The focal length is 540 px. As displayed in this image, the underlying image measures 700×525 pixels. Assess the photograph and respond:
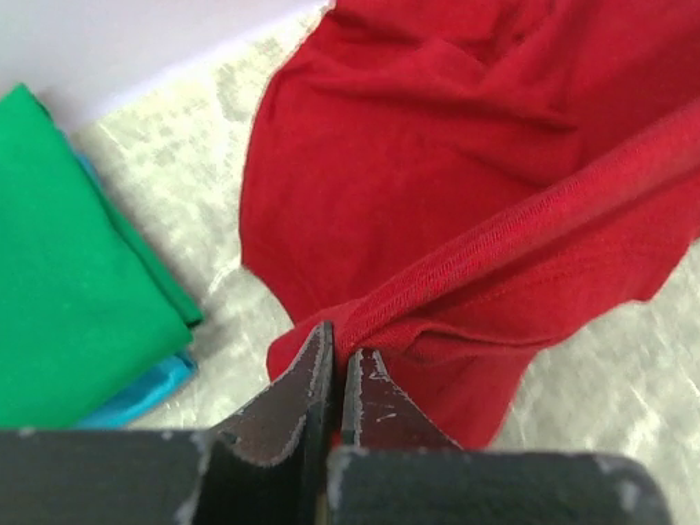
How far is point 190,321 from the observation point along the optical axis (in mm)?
316

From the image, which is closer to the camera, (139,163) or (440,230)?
(440,230)

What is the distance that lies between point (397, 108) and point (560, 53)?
12.8 cm

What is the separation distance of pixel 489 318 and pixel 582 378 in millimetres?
220

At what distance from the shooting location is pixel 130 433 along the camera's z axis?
3.4cm

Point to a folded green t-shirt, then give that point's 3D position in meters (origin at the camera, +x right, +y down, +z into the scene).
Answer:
(28, 261), at (-0.188, -0.001, 0.320)

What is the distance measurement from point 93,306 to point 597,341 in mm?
316

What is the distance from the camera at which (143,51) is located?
393 millimetres

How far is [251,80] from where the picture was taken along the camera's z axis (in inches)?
16.67

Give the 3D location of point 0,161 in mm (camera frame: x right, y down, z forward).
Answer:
(-217, -62, 341)

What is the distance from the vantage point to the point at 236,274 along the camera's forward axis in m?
0.374

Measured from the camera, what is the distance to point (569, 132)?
1.225ft

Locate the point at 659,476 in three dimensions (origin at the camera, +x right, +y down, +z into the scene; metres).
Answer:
(0.195, 0.134, 0.326)

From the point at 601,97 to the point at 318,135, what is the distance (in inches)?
8.00

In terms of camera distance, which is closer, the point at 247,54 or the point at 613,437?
the point at 613,437

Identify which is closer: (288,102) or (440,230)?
(440,230)

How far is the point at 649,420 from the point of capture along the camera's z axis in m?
0.336

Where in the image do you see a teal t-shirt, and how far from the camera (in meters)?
(143, 393), 0.332 meters

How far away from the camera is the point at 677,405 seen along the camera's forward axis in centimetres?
33.9
